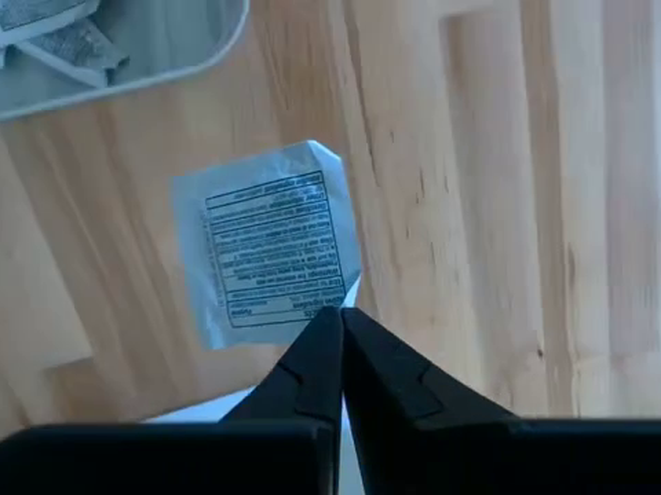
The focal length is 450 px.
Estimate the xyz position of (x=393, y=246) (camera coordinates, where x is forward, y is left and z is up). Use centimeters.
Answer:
(26.1, -3.6, 0.0)

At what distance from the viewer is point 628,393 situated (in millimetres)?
331

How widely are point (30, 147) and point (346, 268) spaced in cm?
18.4

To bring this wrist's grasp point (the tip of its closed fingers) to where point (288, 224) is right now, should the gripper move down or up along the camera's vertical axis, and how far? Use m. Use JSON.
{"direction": "up", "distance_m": 0.025}

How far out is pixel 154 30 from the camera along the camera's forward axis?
7.91 inches

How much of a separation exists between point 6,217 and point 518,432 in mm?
255

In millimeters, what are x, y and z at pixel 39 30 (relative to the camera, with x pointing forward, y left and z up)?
(183, 125, 93)

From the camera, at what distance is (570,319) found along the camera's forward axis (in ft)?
0.989

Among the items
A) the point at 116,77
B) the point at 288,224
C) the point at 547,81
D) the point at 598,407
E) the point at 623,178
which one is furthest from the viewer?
the point at 598,407

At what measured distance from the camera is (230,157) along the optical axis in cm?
22.9

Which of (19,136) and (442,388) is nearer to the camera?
(442,388)

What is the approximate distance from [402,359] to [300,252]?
1.86 inches

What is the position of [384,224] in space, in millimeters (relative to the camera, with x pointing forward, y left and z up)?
(257, -31, 13)

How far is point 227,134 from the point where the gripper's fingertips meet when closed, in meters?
0.150

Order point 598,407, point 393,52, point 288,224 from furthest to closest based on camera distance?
point 598,407 > point 393,52 > point 288,224

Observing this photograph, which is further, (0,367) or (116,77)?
(0,367)

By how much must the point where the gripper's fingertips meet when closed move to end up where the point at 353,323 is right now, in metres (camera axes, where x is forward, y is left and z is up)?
(-0.016, -0.001, 0.003)

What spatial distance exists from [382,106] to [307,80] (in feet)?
0.136

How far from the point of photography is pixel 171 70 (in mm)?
210

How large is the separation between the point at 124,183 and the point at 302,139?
3.71 inches

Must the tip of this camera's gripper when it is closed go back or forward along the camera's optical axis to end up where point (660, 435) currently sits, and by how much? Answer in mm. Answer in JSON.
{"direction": "back", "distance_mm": 73}

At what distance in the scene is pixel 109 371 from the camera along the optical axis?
9.82 inches

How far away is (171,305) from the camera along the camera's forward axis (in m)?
0.245

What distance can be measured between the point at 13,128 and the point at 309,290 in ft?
0.604

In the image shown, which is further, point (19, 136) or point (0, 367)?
point (0, 367)

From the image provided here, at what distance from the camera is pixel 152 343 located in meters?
0.249

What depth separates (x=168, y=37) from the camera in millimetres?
203
